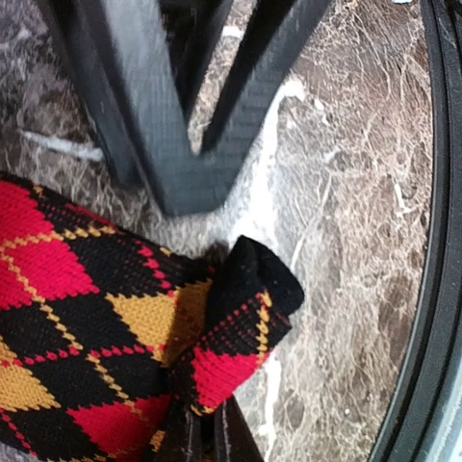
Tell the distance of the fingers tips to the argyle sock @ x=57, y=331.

The argyle sock @ x=57, y=331 is 49 mm away.

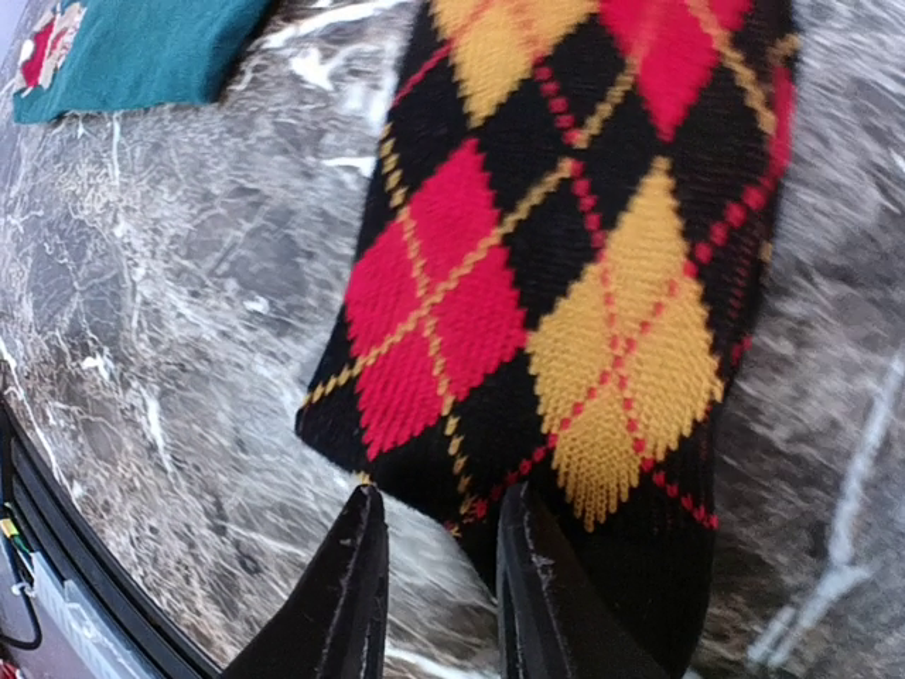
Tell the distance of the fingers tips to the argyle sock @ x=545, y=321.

The argyle sock @ x=545, y=321 is 38 mm away.

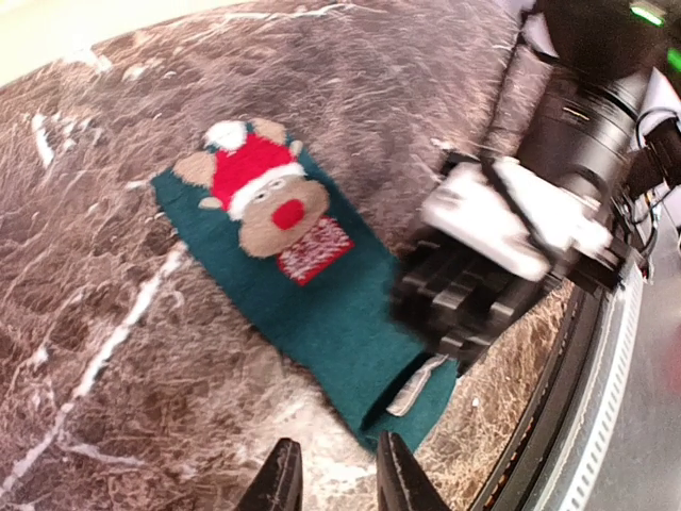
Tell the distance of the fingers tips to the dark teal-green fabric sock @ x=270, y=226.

The dark teal-green fabric sock @ x=270, y=226 is 120 mm away.

